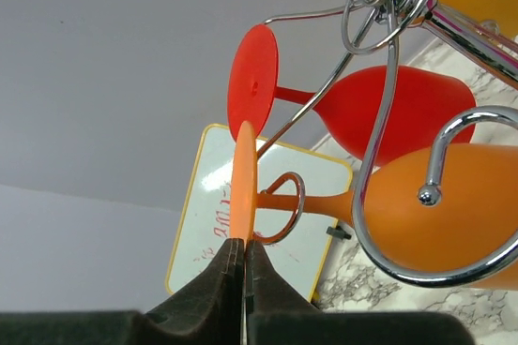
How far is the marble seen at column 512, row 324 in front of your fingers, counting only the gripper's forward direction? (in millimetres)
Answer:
62 mm
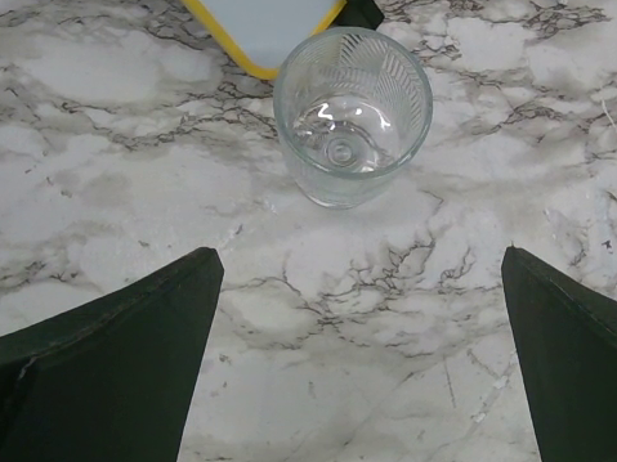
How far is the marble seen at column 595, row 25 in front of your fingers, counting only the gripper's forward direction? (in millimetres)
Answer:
254 mm
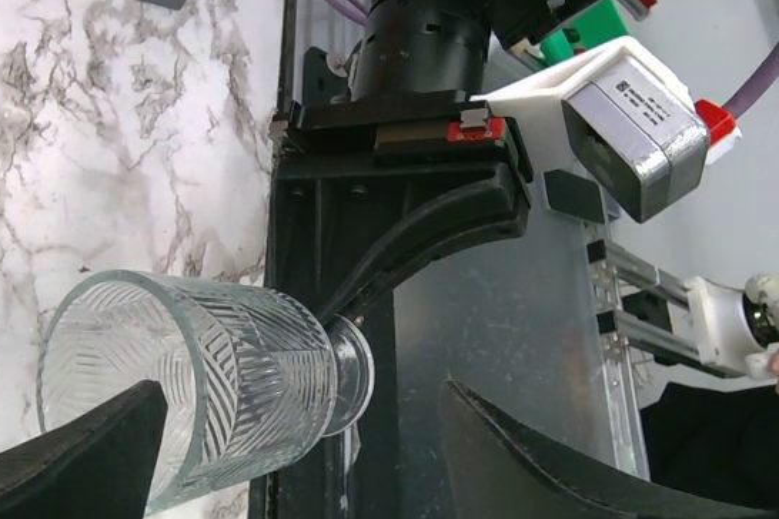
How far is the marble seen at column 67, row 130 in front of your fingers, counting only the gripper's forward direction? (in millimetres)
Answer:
281 mm
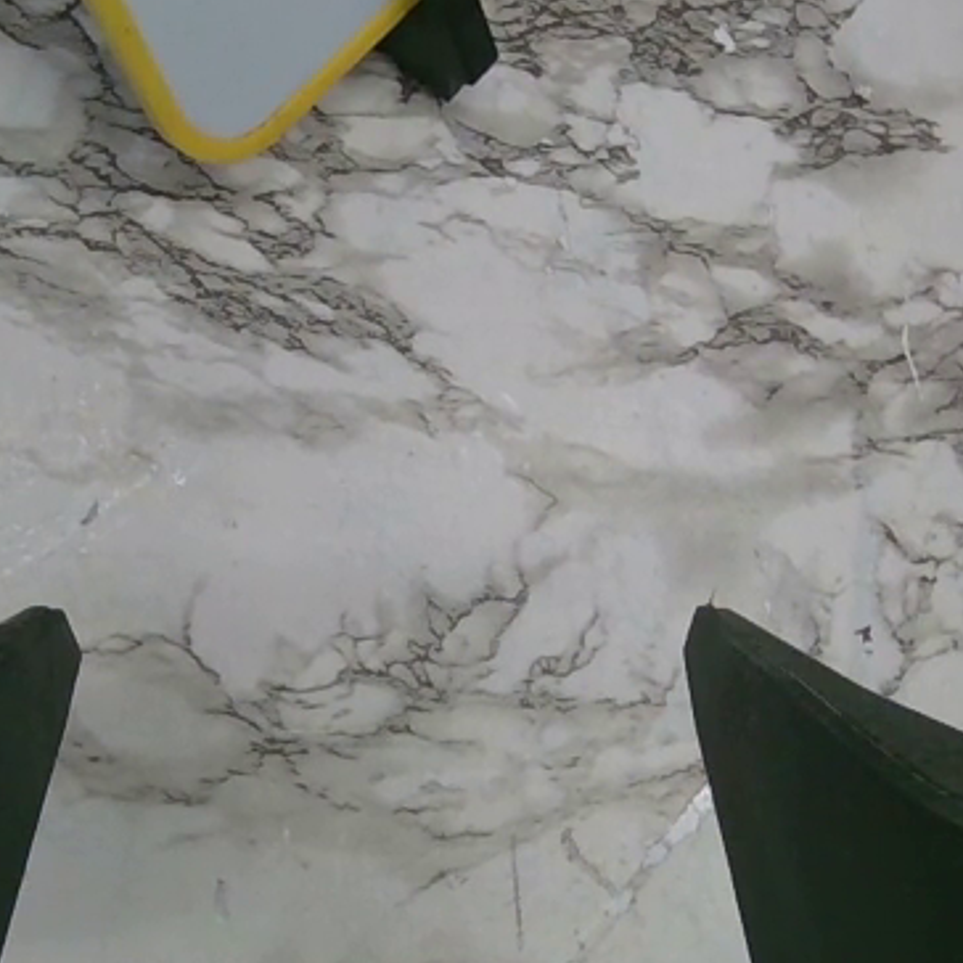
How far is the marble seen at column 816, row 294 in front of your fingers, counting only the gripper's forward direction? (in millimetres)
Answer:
184 mm
